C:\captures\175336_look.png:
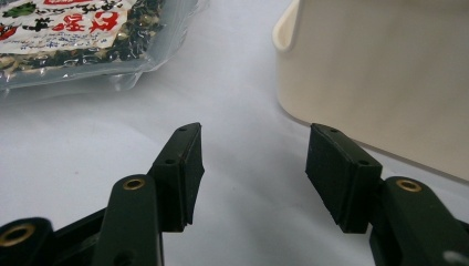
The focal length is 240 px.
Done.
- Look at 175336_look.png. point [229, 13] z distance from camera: 9 inches
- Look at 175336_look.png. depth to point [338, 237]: 5 inches
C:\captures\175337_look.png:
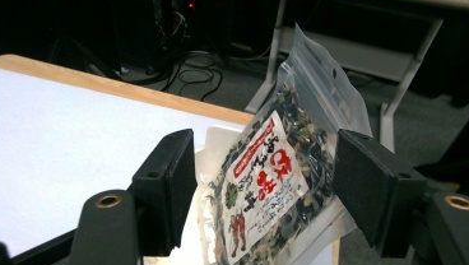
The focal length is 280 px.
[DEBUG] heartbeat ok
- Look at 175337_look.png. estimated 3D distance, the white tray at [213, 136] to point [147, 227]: 11 inches
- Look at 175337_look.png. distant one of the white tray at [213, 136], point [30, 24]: point [30, 24]
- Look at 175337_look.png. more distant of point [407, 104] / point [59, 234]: point [407, 104]
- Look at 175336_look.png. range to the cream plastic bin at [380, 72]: 4 inches
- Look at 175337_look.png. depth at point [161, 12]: 67 inches
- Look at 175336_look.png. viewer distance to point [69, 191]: 6 inches
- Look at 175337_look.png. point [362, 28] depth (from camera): 57 inches
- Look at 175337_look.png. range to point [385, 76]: 58 inches
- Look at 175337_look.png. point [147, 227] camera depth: 3 inches
